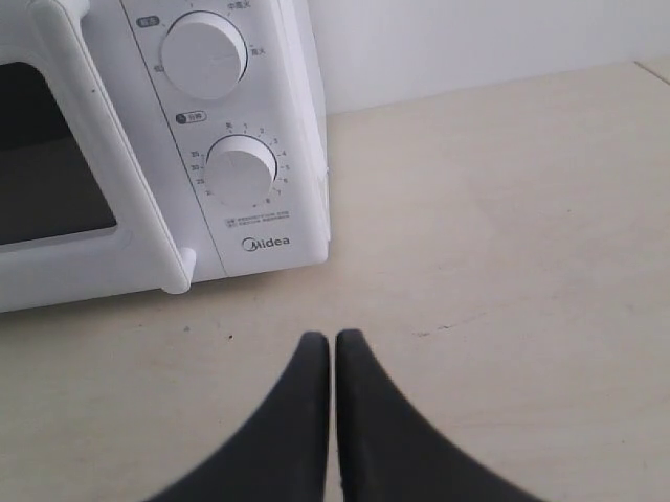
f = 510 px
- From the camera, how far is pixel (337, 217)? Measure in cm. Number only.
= 48.5
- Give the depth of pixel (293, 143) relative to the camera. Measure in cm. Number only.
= 33.8
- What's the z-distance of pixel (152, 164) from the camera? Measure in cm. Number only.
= 34.3
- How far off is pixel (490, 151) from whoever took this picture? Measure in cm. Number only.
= 53.3
